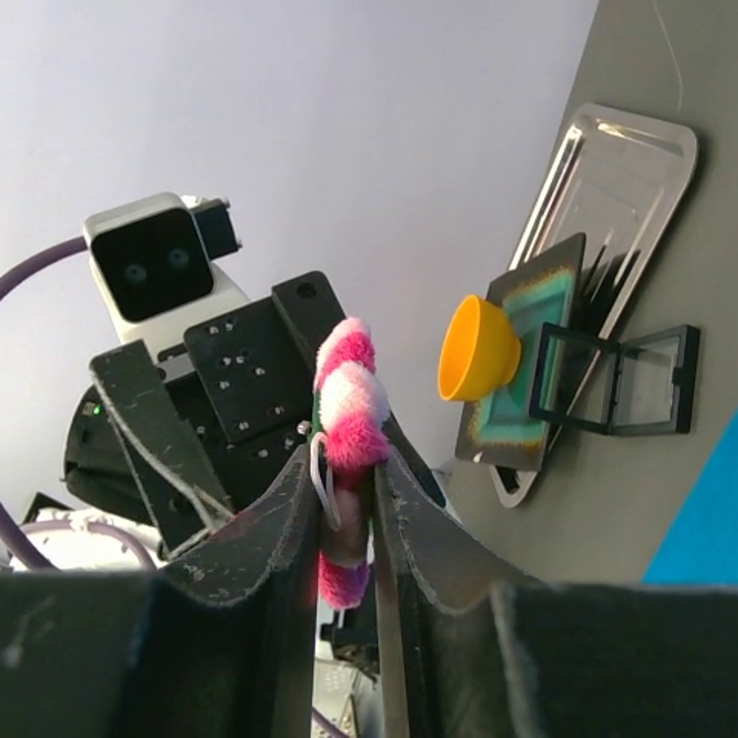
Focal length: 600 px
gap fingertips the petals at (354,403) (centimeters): 2.6
